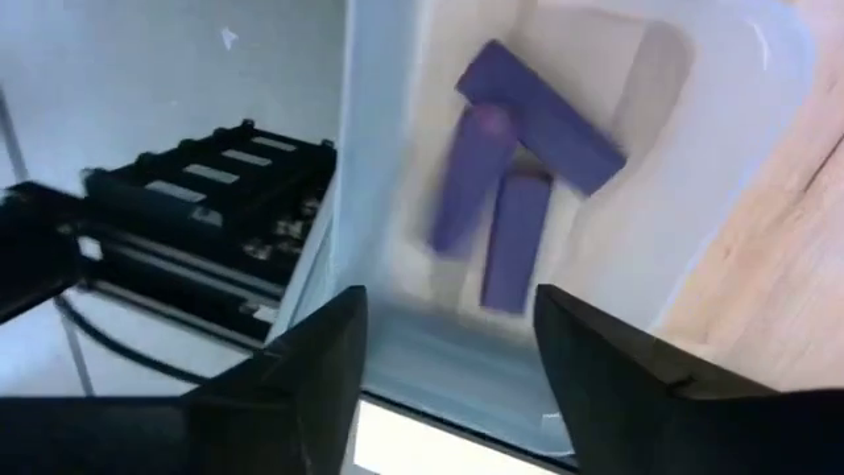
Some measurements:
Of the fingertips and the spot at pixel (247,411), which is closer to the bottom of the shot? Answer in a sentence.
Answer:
The spot at pixel (247,411) is nearer the bottom of the shot than the fingertips.
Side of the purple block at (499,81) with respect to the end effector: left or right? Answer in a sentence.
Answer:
From the hand's current position, the purple block at (499,81) is to the right.
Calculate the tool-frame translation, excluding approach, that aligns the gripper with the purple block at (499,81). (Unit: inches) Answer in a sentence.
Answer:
The gripper should go 0.9 in to the right and 2.1 in up.
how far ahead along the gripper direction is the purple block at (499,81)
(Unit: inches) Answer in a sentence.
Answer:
The purple block at (499,81) lies ahead of the gripper tips, along the gripper axis, by 3.7 in.
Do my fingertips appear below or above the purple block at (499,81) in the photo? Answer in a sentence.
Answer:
In the photo, the fingertips are below the purple block at (499,81).
